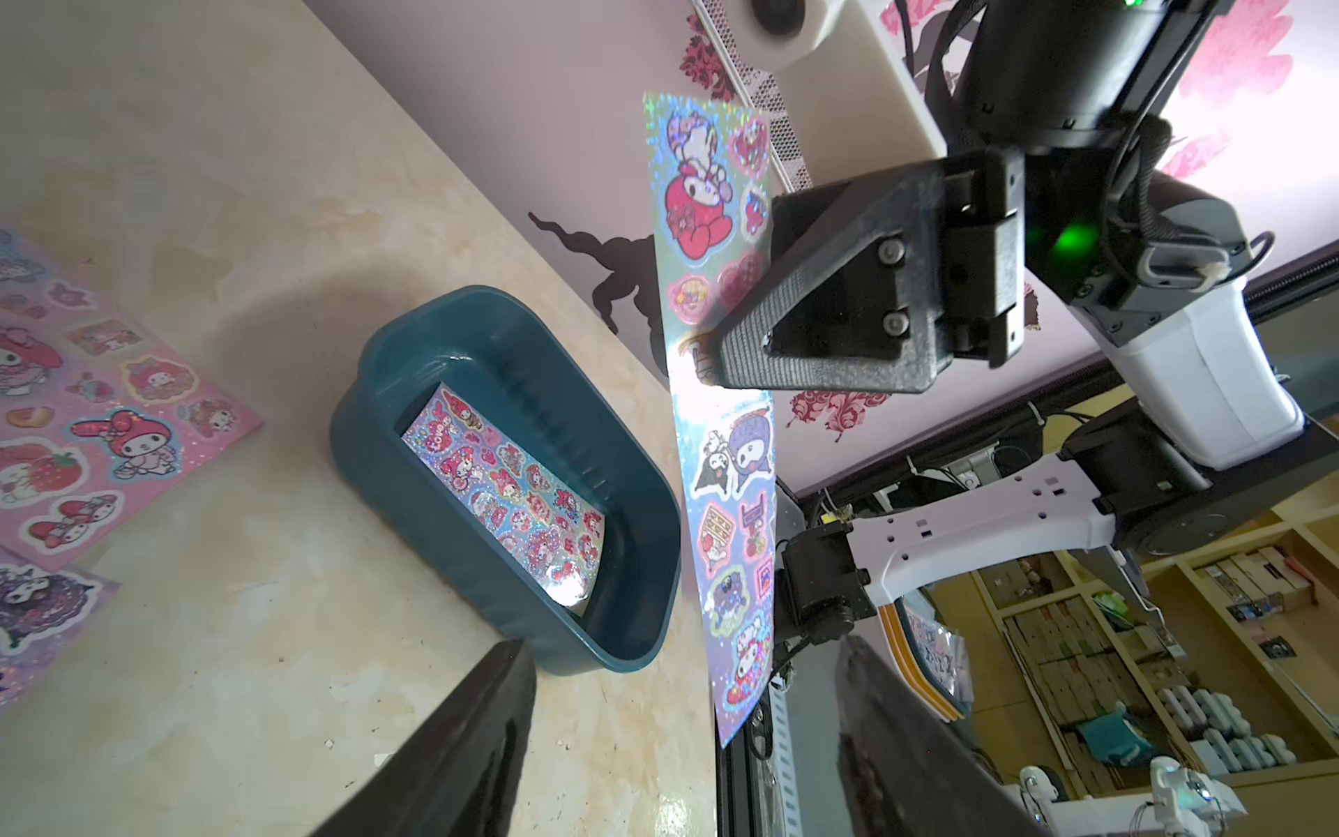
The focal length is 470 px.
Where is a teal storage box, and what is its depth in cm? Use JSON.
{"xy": [476, 344], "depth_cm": 35.3}
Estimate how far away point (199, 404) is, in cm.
21.8
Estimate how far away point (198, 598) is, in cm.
19.0
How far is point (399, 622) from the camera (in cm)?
24.7
